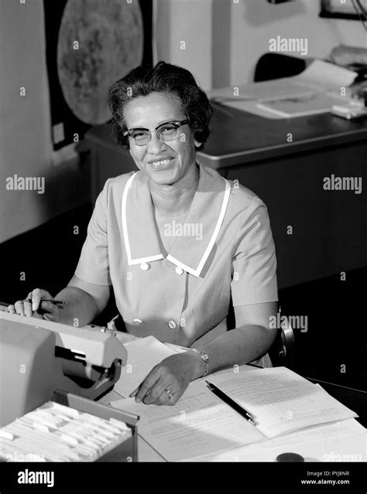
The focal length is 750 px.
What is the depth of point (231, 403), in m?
1.605
